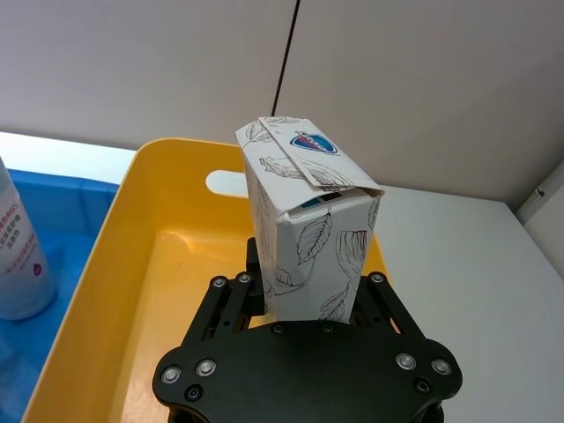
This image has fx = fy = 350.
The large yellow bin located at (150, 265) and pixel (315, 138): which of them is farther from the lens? Looks like the large yellow bin located at (150, 265).
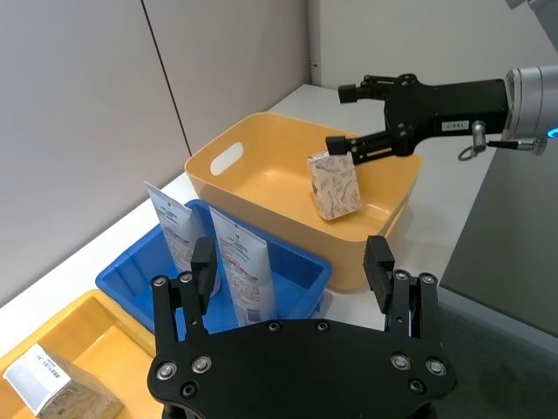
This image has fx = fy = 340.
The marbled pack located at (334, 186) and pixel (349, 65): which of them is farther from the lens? Looks like pixel (349, 65).
